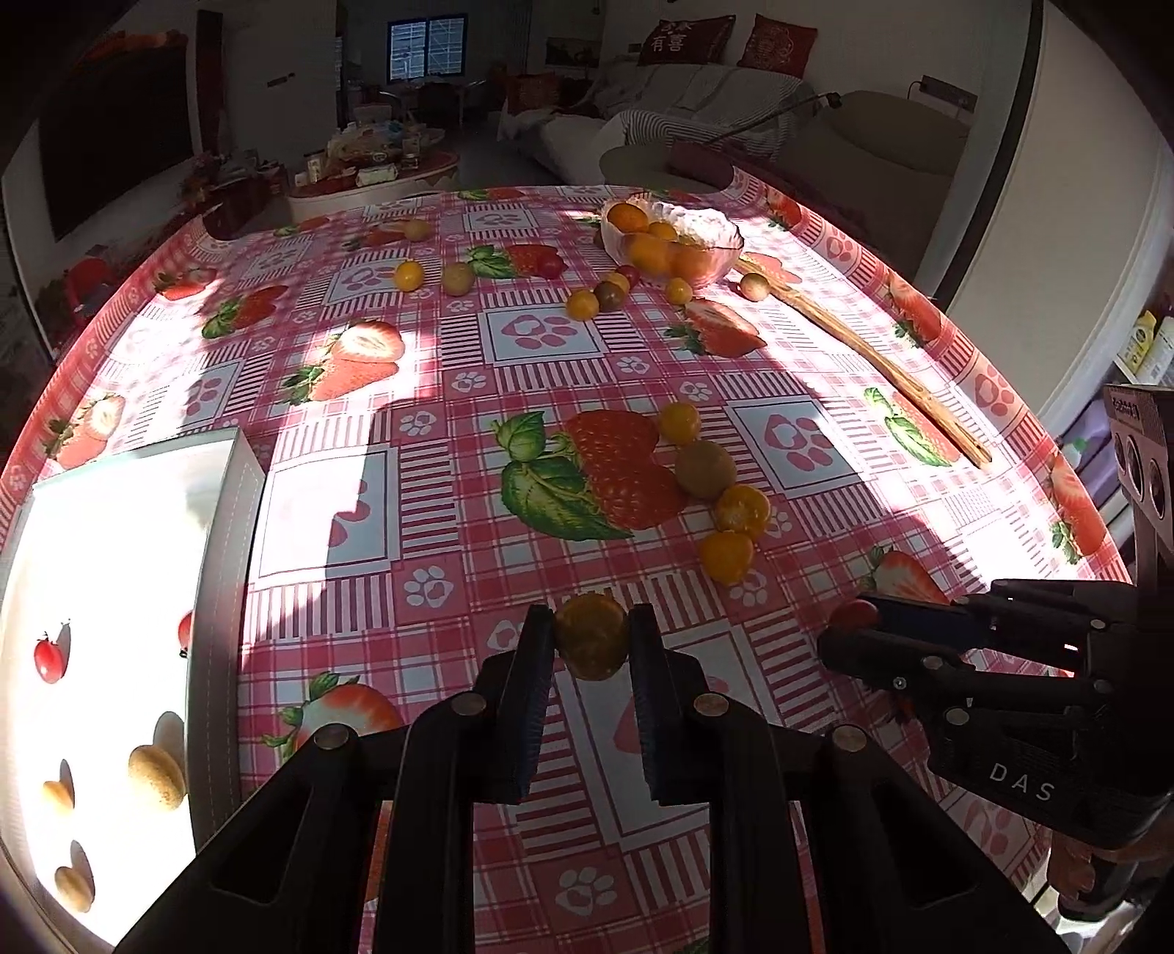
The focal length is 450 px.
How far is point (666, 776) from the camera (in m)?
0.07
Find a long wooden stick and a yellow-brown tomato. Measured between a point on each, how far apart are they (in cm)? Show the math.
Long wooden stick: pixel (872, 360), depth ≈ 30.7 cm
Yellow-brown tomato: pixel (591, 635), depth ≈ 11.0 cm
Gap in the image plane ≈ 27.4 cm
Depth gap = 30.7 − 11.0 = 19.7 cm
Straight-line distance = √(gap in the image plane² + depth gap²) = √(27.4² + 19.7²) = 33.7 cm
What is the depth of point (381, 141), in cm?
126.0
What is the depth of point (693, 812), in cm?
12.4
